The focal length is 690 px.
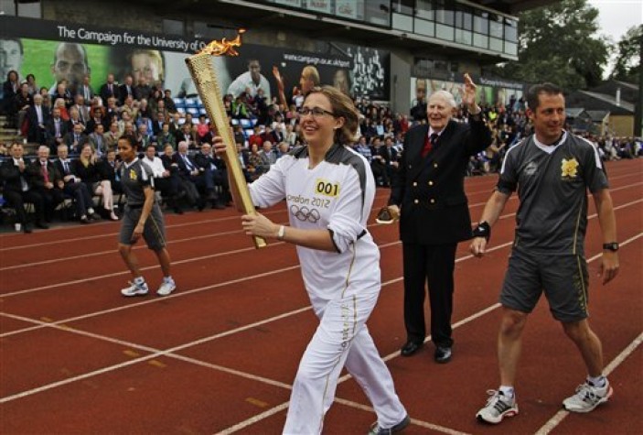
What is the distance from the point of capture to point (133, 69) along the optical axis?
19.7 meters

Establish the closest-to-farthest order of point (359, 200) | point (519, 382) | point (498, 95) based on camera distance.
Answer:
point (359, 200)
point (519, 382)
point (498, 95)

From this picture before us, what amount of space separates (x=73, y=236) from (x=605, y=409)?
394 inches

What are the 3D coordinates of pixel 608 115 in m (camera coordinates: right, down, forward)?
(27.35, -9.67, 65.56)

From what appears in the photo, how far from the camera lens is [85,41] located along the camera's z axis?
18.5m

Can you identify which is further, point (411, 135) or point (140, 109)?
point (140, 109)

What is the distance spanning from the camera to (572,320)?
4121mm

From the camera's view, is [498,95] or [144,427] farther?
[498,95]

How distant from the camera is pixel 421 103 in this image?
104 ft

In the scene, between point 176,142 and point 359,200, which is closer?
point 359,200

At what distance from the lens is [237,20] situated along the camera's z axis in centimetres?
2925

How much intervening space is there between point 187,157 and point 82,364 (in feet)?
37.6

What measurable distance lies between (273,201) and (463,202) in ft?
7.26

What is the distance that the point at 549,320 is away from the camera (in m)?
6.45

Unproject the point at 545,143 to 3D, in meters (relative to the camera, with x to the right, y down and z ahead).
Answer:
(1.36, -0.45, 4.17)

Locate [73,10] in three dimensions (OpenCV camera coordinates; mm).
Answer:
(-8420, -7022, 23391)

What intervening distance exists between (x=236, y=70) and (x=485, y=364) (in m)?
19.4

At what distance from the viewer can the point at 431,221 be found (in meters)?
5.30

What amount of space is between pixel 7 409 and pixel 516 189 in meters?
3.63

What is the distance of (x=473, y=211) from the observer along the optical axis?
16.3 metres

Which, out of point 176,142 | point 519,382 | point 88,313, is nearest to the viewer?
point 519,382

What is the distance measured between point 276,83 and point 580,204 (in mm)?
21295

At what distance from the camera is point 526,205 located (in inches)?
168
